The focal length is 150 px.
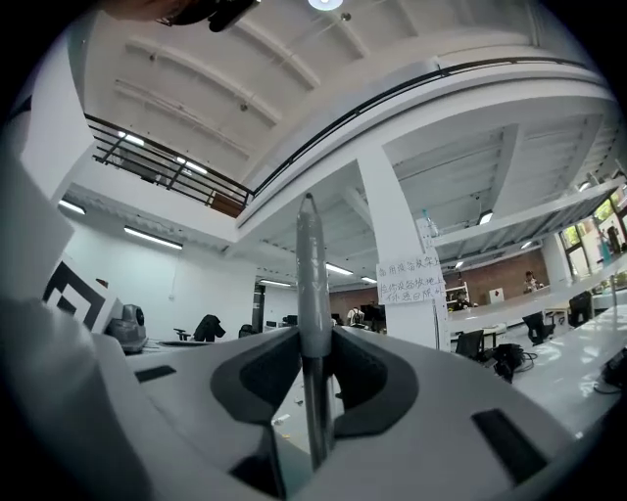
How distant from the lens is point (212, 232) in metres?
2.027

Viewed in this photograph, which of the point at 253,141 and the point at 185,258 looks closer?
the point at 185,258

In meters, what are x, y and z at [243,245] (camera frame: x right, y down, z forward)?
(-1.328, -0.152, 2.441)

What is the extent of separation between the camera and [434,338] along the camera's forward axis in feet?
1.478

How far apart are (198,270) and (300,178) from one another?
2.992 m

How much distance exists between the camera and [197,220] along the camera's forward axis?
1865 mm

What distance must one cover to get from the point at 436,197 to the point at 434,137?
1177mm

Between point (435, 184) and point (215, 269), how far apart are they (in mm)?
4348

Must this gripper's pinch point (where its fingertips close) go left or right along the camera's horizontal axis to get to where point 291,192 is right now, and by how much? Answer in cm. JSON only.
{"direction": "left", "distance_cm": 28.3}

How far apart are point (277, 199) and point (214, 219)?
1289 millimetres

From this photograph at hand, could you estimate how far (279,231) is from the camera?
2512mm

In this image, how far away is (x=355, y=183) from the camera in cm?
125.2

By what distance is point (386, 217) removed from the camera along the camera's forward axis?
740 mm

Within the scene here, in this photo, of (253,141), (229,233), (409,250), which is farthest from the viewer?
(253,141)

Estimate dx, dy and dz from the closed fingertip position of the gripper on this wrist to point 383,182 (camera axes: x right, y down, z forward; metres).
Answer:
(0.405, -0.488, 0.696)

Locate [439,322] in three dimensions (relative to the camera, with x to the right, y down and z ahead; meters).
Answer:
(0.541, 0.308, 0.511)

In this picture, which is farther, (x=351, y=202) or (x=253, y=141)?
(x=253, y=141)

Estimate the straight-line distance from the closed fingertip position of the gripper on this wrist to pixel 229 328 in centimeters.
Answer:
389.6

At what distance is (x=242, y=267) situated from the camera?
3594mm

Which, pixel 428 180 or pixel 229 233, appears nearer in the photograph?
pixel 428 180

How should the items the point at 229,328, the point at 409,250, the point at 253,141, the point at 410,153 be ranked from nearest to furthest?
the point at 409,250
the point at 410,153
the point at 229,328
the point at 253,141

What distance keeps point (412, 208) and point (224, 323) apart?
14.212 feet

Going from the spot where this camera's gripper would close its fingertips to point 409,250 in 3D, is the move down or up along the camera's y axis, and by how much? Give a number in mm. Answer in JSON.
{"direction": "up", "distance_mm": 66}

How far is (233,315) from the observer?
309.4 centimetres

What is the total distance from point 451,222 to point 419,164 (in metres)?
1.686

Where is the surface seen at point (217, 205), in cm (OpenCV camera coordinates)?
(-187.0, -88.3, 233.3)

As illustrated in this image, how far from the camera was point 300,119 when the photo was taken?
98.14 inches
